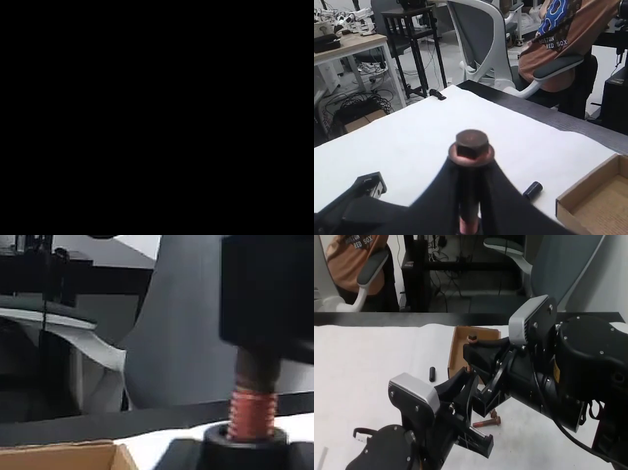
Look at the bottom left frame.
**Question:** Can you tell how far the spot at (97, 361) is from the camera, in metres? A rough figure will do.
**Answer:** 1.35

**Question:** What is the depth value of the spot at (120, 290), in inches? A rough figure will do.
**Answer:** 56

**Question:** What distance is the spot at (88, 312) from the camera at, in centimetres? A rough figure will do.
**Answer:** 133

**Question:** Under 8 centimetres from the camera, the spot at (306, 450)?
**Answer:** No

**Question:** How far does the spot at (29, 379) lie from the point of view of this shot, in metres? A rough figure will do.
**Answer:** 2.24

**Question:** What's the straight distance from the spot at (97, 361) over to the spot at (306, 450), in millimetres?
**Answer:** 1259

